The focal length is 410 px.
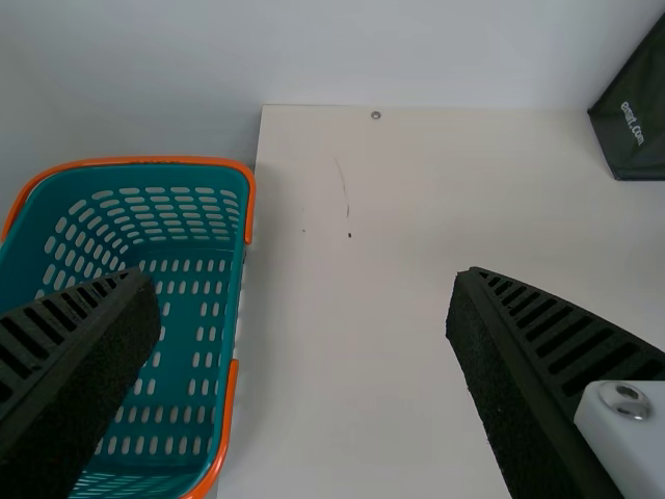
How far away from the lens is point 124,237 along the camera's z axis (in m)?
0.604

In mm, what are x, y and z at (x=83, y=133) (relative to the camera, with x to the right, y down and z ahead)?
(-414, -182, 669)

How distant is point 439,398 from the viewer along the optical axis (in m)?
0.417

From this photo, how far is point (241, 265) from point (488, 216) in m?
0.316

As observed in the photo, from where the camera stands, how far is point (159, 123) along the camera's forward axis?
0.649 metres

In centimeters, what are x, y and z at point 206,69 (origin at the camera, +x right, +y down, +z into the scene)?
(-17.6, -24.2, 56.0)

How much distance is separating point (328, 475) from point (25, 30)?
639mm

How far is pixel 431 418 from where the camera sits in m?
0.408

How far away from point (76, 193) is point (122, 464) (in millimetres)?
331

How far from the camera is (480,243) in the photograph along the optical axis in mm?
502

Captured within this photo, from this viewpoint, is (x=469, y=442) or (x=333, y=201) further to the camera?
(x=333, y=201)

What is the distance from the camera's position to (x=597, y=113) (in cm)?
58.6

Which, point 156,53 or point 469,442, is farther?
point 156,53

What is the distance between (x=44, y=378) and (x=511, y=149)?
608 mm

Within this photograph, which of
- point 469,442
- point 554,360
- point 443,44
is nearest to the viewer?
point 554,360

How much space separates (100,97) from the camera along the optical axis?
0.604 m

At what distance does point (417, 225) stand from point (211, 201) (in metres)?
0.279

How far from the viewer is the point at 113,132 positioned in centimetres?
66.9

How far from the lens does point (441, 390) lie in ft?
1.380

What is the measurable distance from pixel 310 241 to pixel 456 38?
319 mm

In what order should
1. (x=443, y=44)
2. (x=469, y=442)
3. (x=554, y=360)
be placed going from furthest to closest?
1. (x=443, y=44)
2. (x=469, y=442)
3. (x=554, y=360)

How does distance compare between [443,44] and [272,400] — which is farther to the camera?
[443,44]

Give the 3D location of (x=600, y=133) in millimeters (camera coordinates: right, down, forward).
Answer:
(386, -158, 578)
